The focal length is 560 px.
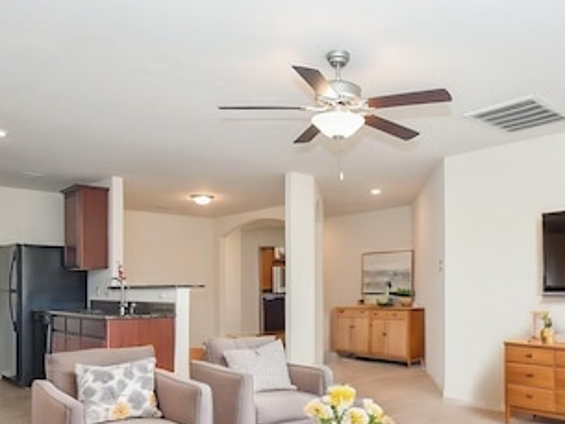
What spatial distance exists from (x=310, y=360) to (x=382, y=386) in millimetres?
938

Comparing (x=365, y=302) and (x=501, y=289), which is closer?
(x=501, y=289)

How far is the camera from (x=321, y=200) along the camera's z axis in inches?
296

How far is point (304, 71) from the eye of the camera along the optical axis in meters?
2.49

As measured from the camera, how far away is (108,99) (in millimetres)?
4095

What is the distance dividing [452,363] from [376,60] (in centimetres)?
327

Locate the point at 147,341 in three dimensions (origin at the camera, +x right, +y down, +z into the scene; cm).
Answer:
(-119, 119, 520)

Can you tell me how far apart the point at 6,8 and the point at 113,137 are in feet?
7.37

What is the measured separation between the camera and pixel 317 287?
668cm

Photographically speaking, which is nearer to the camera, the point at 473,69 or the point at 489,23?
the point at 489,23

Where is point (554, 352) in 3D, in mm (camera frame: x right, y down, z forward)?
(2131, 1092, 3991)

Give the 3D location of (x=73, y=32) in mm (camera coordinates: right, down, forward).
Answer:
(-993, -863, 3079)

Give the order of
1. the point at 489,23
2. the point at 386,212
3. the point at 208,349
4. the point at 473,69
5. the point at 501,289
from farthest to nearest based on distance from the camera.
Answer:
the point at 386,212 > the point at 501,289 > the point at 208,349 > the point at 473,69 > the point at 489,23

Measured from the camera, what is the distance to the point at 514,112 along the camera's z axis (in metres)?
3.92

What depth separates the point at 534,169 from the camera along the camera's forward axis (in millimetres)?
4663

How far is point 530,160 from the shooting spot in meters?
4.70

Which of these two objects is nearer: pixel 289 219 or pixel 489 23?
pixel 489 23

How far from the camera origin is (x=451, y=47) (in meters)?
2.92

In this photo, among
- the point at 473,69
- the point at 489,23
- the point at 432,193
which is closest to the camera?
the point at 489,23

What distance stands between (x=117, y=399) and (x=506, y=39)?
9.37 feet

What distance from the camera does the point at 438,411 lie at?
4760 millimetres

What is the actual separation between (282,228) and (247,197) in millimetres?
2526

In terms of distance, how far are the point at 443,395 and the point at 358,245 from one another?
414 cm
